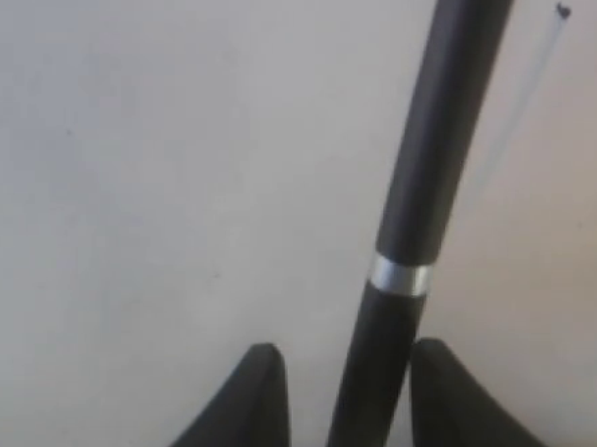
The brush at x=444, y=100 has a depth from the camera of 12 cm.
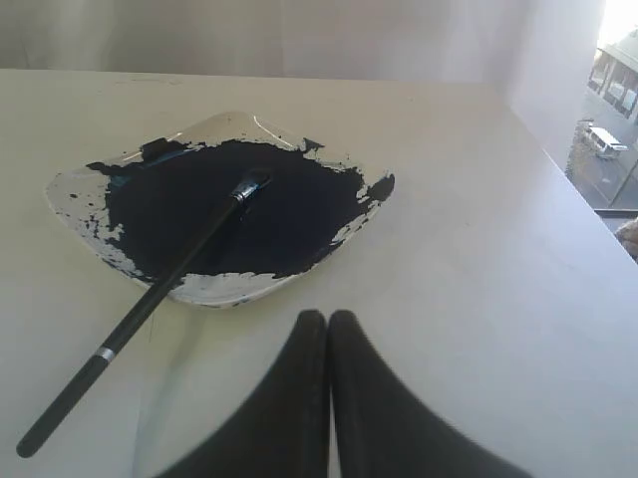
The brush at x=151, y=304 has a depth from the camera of 30 cm.
